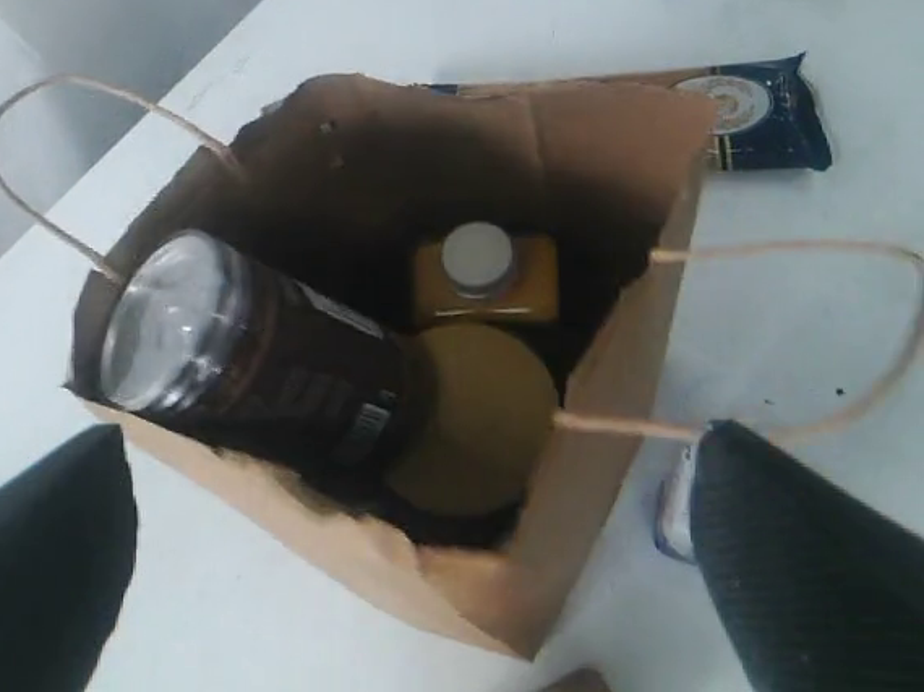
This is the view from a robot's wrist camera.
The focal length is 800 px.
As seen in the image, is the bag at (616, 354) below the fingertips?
no
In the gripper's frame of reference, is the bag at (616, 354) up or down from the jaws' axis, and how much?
down 56 mm
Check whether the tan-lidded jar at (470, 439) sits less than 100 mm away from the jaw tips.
no
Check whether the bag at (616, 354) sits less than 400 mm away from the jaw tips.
yes
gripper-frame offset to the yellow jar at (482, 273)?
right 39 mm, down 73 mm, forward 276 mm
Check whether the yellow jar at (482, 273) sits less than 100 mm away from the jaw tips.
no
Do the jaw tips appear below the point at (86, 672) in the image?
no
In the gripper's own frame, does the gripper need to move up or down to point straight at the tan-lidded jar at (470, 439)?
down
